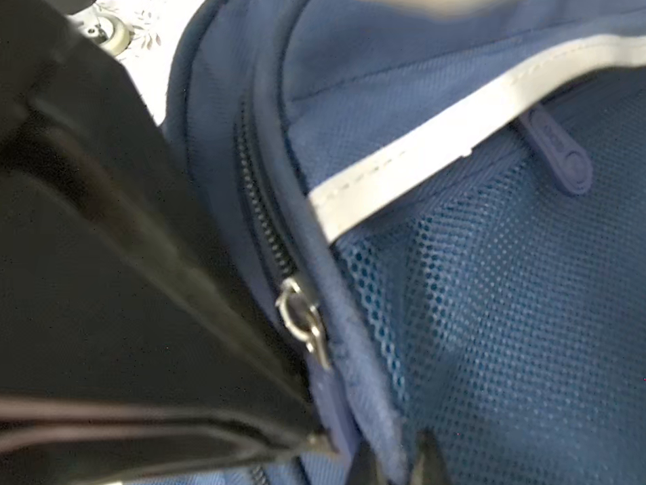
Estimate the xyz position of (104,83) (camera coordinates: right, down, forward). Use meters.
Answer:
(-0.031, -0.022, 0.071)

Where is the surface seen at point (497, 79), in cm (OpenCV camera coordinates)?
(4.4, -3.8, 10.6)

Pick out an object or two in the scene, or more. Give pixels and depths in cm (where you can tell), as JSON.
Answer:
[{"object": "blue mesh panel", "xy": [619, 327]}, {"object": "metal zip slider", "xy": [298, 317], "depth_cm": 9.4}]

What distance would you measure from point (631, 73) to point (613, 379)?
0.093 metres

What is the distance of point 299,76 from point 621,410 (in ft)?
0.356

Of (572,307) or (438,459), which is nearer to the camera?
(438,459)

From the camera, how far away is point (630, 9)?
136 mm

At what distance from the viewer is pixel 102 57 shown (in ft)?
0.238

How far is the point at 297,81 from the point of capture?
10.3cm

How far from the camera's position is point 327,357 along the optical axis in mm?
93

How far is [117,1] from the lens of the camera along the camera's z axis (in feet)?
1.198

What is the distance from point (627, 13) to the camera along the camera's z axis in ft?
0.442

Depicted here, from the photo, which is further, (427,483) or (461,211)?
(461,211)

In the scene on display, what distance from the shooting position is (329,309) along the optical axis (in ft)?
0.301

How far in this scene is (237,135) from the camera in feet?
0.356

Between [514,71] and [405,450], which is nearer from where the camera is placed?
[405,450]

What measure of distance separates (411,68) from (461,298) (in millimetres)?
53

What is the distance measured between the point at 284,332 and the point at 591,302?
0.078 metres
